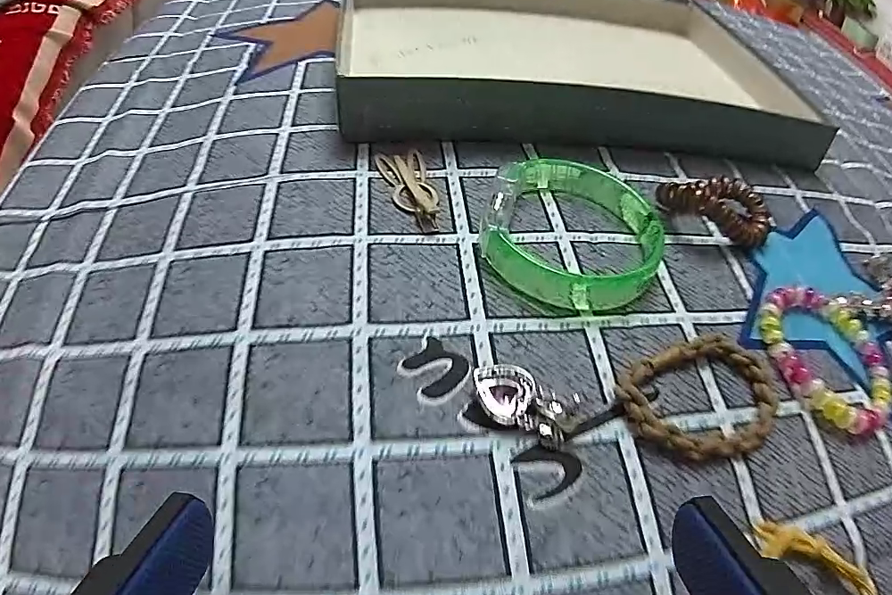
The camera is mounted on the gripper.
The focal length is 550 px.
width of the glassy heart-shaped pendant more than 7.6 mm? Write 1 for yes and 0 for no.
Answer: 1
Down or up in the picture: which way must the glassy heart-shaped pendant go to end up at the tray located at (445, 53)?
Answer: Up
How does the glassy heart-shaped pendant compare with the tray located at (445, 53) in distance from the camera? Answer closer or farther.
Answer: Closer
